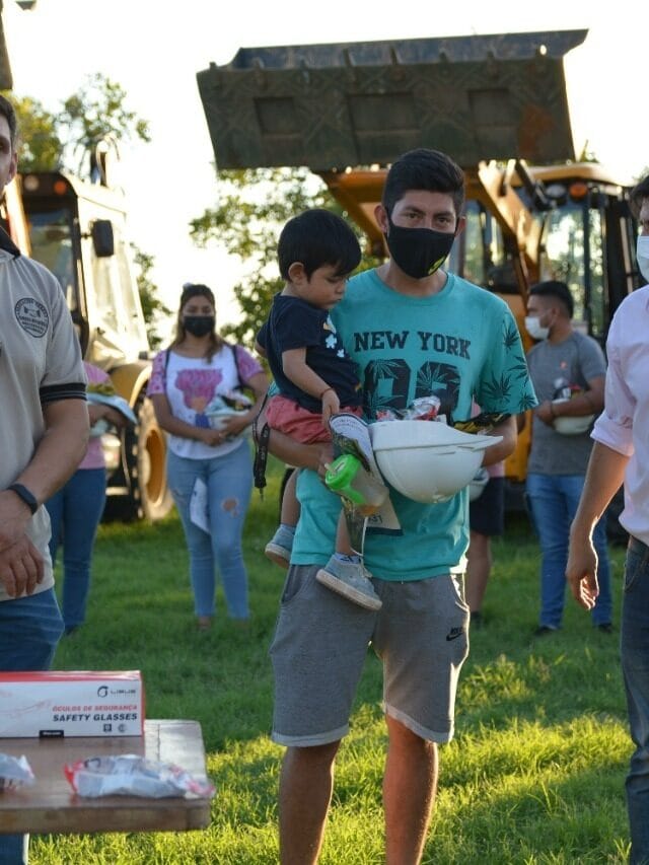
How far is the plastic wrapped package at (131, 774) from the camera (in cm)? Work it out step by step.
Edges: (67, 778), (207, 778)
Physical span ≈ 22.2 cm
Apparent span = 207 - 67 = 140 px
Focal length ≈ 2510 px
Distance from the camera = focal length * physical span / apparent span = 2510 * 22.2 / 140 = 398.0 cm
